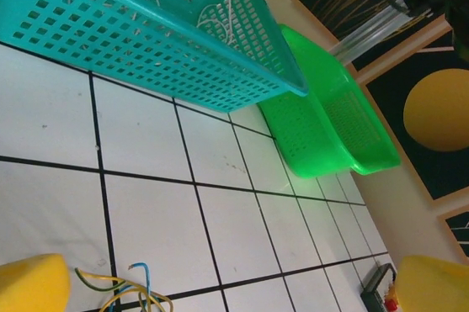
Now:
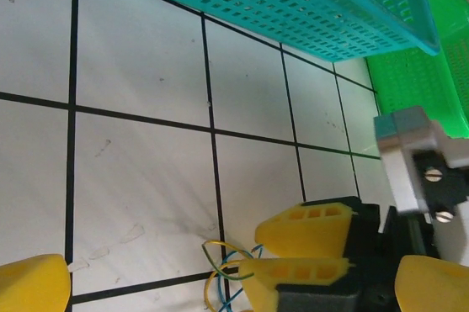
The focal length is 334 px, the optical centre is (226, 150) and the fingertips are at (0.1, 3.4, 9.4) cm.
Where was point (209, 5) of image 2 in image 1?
[92, 63]
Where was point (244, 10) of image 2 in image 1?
[127, 66]
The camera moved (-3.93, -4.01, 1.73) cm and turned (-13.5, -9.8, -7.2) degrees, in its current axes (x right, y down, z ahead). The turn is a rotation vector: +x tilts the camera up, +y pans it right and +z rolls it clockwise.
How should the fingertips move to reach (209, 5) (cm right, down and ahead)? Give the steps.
In image 1: (92, 63)
Lens distortion: small
Corrected for the turn = (92, 63) rotated by (13.5, 9.8, 7.2) degrees = (162, -35)
Disparity in x = 162 - 209 = -47 px
Pixels from centre = 162 - 226 = -64 px
Depth = (focal length · move right - pixels from centre · move ahead) / disparity = (334 · (-3.93) - (-64) · 1.73) / (-47) = (-1312.62 - (-110.72)) / (-47) = -1201.9 / (-47) = 25.6 cm
Right of the camera = (x - centre x) · depth / focal length = (209 - 226) · 25.6 / 334 = -1.3 cm
Down from the camera = (y - centre y) · depth / focal length = (5 - 150) · 25.6 / 334 = -11.1 cm
From the fingertips = (right, down, depth) - fingertips = (-1.3, -11.1, 25.6) - (0.1, 3.4, 9.4) = (-1.4, -14.5, 16.2) cm
Between the fingers? no
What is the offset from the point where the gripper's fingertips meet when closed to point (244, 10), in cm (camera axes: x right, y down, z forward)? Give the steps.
In image 1: (127, 66)
Lens distortion: small
Corrected for the turn = (127, 66) rotated by (13.5, 9.8, 7.2) degrees = (197, -29)
Disparity in x = 197 - 244 = -47 px
Pixels from centre = 197 - 226 = -29 px
Depth = (focal length · move right - pixels from centre · move ahead) / disparity = (334 · (-3.93) - (-29) · 1.73) / (-47) = (-1312.62 - (-50.17)) / (-47) = -1262.45 / (-47) = 26.9 cm
Right of the camera = (x - centre x) · depth / focal length = (244 - 226) · 26.9 / 334 = 1.4 cm
Down from the camera = (y - centre y) · depth / focal length = (10 - 150) · 26.9 / 334 = -11.3 cm
From the fingertips = (right, down, depth) - fingertips = (1.4, -11.3, 26.9) - (0.1, 3.4, 9.4) = (1.3, -14.7, 17.5) cm
Between the fingers? no
